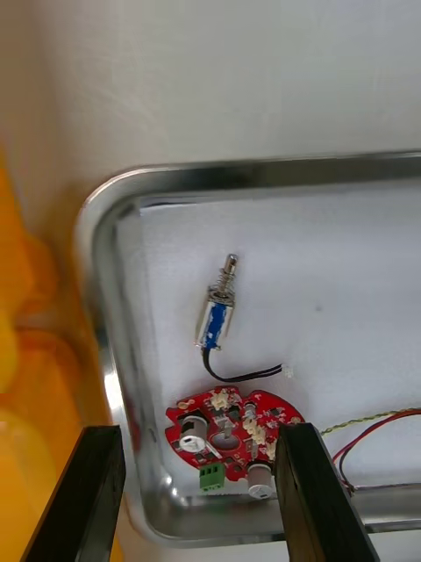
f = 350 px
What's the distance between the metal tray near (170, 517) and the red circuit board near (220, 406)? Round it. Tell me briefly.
Around 11 cm.
